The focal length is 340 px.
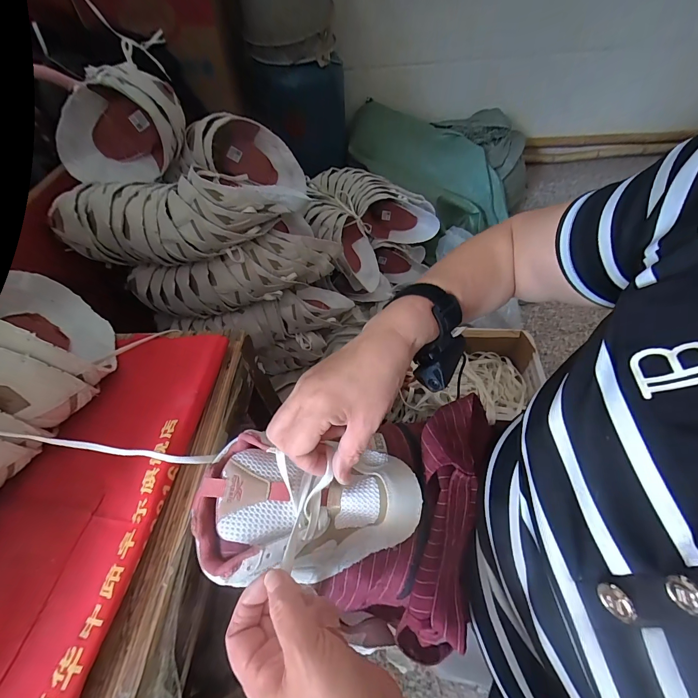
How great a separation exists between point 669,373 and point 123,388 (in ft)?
1.565

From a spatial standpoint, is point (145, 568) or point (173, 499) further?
point (173, 499)

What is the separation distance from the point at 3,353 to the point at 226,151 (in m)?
0.594

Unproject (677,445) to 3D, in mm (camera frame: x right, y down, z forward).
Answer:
(161, 47, 165)

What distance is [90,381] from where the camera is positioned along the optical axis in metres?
0.360

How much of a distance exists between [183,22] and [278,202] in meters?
0.676

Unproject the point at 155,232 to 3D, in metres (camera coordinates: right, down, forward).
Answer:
(-0.331, -0.199, 0.576)

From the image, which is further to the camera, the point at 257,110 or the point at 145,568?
the point at 257,110

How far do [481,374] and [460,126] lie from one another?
3.111 feet

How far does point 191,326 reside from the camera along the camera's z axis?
0.744 meters

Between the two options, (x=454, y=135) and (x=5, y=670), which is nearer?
(x=5, y=670)

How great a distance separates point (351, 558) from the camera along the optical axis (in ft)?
1.050

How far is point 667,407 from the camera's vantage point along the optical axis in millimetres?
171

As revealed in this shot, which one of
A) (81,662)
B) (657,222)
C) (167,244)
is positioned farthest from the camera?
(167,244)

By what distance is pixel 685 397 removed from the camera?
0.167 metres

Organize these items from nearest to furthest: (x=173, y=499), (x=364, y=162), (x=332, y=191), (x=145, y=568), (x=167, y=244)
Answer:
(x=145, y=568) → (x=173, y=499) → (x=167, y=244) → (x=332, y=191) → (x=364, y=162)

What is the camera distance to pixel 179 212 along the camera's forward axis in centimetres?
56.6

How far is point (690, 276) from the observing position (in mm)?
178

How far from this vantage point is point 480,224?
1.155 metres

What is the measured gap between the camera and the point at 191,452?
345 mm

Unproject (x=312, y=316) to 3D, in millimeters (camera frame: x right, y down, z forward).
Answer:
(-86, -78, 799)

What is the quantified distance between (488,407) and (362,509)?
19.41 inches

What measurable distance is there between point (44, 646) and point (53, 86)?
0.852 meters
